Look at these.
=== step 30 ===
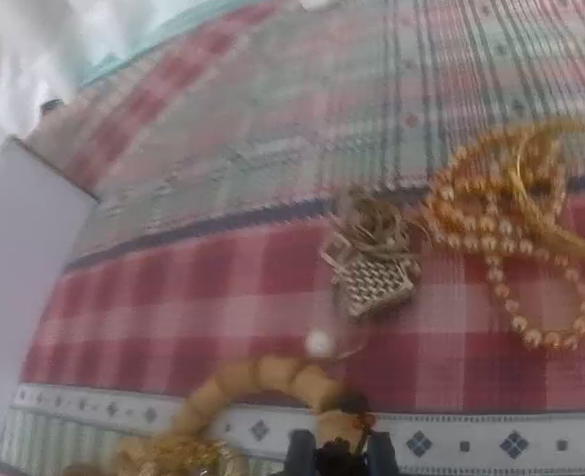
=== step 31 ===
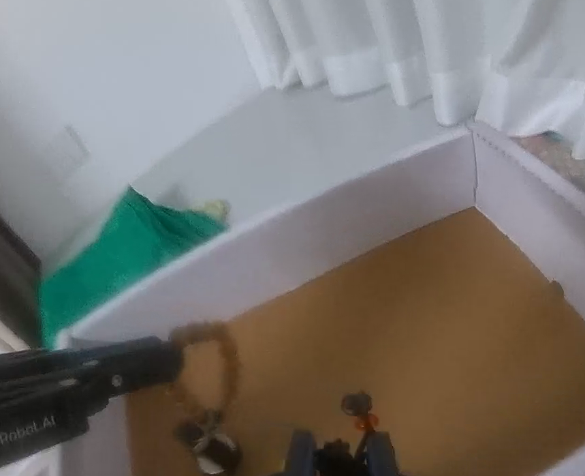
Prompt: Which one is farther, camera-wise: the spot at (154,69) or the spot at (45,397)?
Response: spot at (154,69)

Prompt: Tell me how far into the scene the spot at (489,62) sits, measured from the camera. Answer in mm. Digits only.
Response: 501

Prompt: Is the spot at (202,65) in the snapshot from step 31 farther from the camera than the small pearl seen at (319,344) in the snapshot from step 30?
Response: yes

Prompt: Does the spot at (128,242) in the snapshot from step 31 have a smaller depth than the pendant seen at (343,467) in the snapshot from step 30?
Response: no

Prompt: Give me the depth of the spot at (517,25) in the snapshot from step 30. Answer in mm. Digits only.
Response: 206

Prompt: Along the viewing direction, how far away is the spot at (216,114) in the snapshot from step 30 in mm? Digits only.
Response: 293

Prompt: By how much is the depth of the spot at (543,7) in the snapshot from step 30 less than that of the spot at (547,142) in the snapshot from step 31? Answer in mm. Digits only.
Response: 259

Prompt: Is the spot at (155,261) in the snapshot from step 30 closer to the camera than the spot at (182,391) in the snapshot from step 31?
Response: yes

